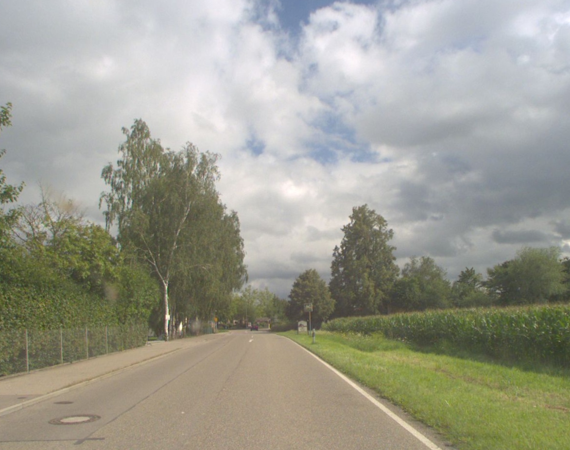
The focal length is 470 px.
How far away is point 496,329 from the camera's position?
59.3 feet

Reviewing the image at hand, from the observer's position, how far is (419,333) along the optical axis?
2659 cm

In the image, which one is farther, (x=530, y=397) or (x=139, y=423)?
(x=530, y=397)

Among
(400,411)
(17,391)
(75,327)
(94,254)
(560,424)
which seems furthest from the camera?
(94,254)

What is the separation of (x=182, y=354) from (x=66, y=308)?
6.04 m

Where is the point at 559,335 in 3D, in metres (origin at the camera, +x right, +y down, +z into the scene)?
(8.21, 3.28, 13.95)

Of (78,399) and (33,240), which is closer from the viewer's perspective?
(78,399)

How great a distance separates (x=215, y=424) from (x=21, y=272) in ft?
32.6

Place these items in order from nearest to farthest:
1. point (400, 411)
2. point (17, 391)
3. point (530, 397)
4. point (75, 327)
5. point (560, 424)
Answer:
point (560, 424) < point (400, 411) < point (530, 397) < point (17, 391) < point (75, 327)

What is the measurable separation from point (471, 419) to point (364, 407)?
1.97 m

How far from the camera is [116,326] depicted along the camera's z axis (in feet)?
73.0

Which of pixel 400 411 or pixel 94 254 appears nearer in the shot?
pixel 400 411

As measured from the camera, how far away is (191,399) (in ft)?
28.5

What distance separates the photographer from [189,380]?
11396mm

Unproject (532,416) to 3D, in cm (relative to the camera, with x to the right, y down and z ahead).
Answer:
(353, 268, 640)

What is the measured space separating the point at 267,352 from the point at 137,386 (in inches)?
459

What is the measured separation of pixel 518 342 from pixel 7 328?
16.6m

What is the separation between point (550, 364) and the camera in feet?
47.6

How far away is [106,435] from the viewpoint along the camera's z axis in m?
5.81

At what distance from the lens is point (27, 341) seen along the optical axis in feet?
45.1

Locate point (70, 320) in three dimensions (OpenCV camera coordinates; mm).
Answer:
(-7960, 3473, 16916)

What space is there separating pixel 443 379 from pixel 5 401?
905 centimetres

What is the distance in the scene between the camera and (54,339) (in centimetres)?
1552
